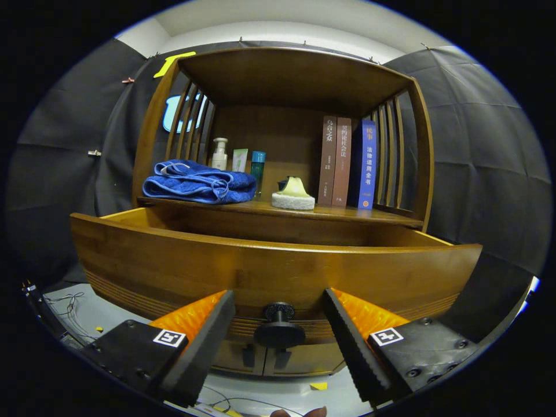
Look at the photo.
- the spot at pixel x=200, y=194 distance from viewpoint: 27.8 centimetres
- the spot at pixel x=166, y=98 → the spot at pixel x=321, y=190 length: 44.2 centimetres
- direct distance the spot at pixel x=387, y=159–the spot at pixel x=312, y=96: 30.7 centimetres
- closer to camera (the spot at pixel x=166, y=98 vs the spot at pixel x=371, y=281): the spot at pixel x=371, y=281
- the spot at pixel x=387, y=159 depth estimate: 42.3 centimetres
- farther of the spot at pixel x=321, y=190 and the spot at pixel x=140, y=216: the spot at pixel x=321, y=190
